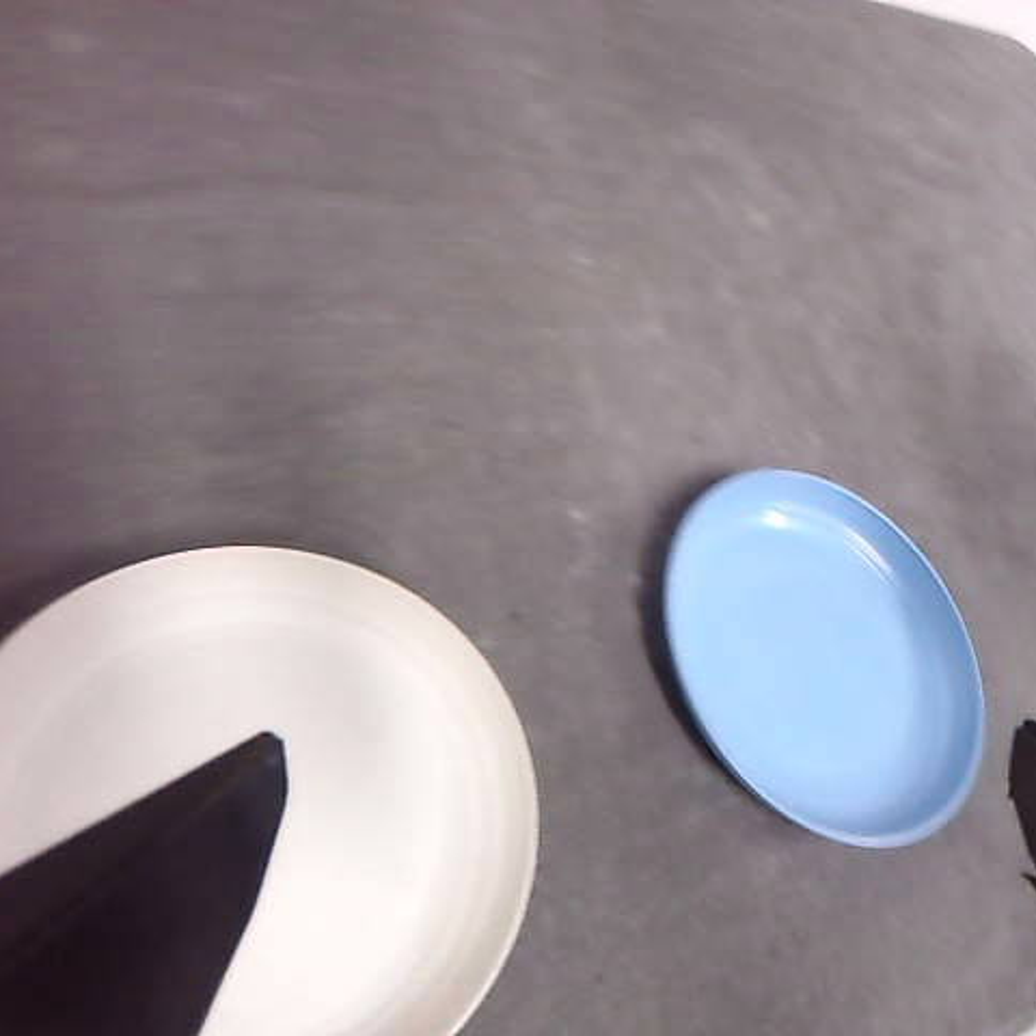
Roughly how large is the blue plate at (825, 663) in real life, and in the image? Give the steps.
Physical size: about 20.3 cm
Edge pixels: (733, 478), (914, 840)
Size in the image = sqrt((914 - 733)^2 + (840 - 478)^2) = 405 px
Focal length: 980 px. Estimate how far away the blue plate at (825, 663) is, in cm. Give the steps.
Depth = focal length * physical size / size in the image = 980 * 20.3 / 405 = 49.1 cm
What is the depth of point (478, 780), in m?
0.40
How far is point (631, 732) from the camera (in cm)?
45.4
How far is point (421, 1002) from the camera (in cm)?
36.0
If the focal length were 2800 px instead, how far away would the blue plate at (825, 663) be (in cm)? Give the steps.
Depth = focal length * physical size / size in the image = 2800 * 20.3 / 405 = 140.3 cm
